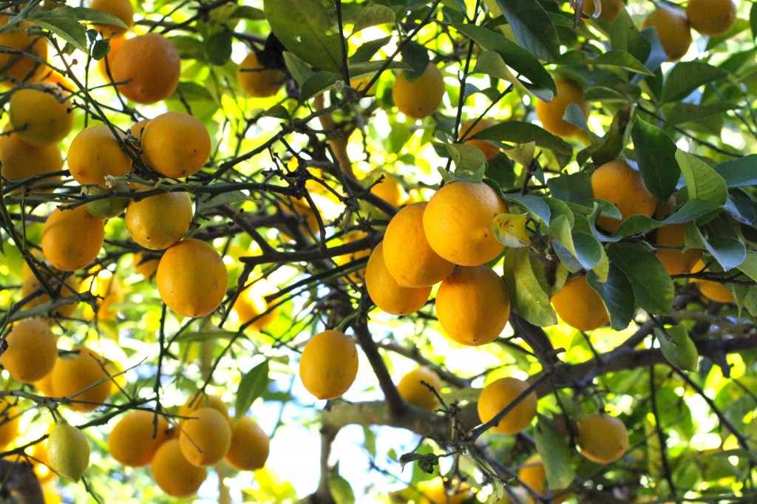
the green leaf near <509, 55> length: 4 inches
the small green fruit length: 2 inches
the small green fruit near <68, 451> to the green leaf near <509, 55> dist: 21 inches
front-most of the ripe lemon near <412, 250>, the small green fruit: the ripe lemon
